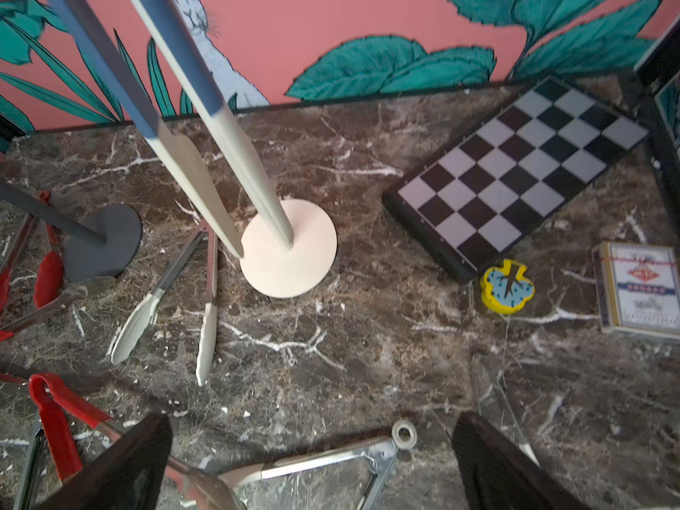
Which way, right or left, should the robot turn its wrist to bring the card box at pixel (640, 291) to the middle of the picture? right
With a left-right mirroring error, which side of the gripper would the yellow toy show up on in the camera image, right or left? left
